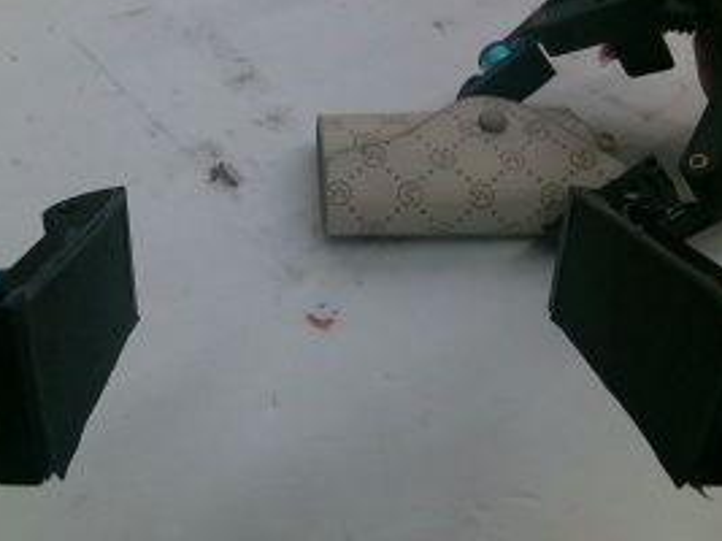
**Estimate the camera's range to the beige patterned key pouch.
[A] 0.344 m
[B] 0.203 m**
[B] 0.203 m

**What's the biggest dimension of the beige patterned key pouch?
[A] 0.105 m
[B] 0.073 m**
[A] 0.105 m

